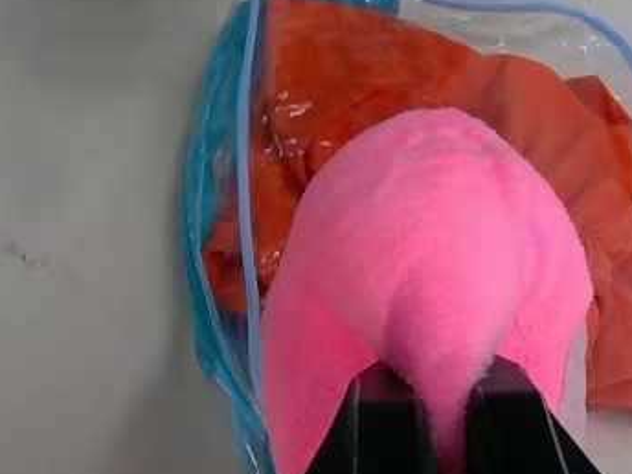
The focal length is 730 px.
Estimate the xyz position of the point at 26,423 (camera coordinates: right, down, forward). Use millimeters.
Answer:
(-81, 53, 209)

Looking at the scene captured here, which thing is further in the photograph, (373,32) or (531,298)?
(373,32)

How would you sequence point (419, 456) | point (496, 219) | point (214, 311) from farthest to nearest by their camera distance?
point (214, 311)
point (496, 219)
point (419, 456)

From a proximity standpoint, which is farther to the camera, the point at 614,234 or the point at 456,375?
the point at 614,234

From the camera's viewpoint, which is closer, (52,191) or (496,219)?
(496,219)

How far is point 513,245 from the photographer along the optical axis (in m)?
0.092

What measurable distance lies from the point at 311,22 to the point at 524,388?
0.854 ft

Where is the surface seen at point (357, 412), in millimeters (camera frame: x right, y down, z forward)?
(4, 17, 71)

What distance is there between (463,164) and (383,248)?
1.9 centimetres

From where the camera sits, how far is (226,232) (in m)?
0.246

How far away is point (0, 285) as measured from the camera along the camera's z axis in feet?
0.783

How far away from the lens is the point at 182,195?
0.270 meters

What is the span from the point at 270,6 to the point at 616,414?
213mm

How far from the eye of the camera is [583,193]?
286 millimetres

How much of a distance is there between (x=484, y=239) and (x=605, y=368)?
0.175 m

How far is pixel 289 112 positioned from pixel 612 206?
5.27 inches

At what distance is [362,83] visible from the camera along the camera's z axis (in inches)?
11.52

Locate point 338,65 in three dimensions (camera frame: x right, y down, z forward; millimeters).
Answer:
(10, -68, 297)

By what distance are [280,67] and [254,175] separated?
0.055 m

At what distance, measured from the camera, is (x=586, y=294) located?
10.8cm

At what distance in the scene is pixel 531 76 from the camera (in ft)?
1.054

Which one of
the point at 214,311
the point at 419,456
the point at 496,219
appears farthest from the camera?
the point at 214,311

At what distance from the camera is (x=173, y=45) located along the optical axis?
0.331 meters
